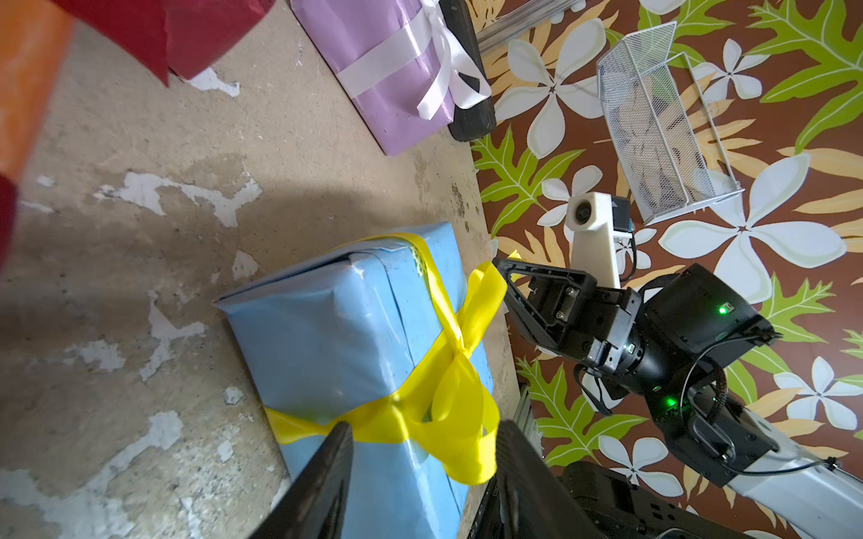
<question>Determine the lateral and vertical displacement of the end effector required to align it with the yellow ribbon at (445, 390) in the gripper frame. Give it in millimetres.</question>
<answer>right by 7 mm, down by 24 mm</answer>
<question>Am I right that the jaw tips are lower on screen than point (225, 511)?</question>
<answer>nope</answer>
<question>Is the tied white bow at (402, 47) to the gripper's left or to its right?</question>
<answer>left</answer>
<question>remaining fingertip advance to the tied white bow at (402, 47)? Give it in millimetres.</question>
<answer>about 224 mm</answer>
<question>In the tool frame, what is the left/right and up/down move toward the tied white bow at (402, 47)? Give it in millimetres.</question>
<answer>left by 21 mm, up by 125 mm</answer>
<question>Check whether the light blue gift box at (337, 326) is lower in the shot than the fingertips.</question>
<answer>nope</answer>
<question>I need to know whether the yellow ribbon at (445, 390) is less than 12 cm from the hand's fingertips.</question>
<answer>yep</answer>
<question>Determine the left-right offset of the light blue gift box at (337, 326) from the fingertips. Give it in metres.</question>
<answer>left by 0.036 m</answer>
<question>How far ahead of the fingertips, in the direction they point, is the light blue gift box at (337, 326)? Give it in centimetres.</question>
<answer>about 3.2 cm</answer>
